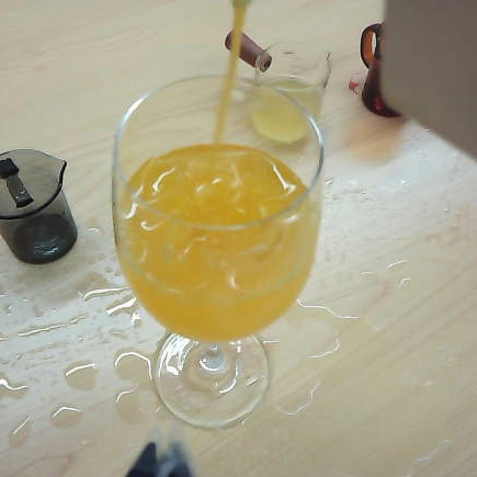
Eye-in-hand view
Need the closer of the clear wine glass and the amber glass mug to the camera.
the clear wine glass
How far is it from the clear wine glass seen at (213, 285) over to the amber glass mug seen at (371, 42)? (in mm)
361 millimetres
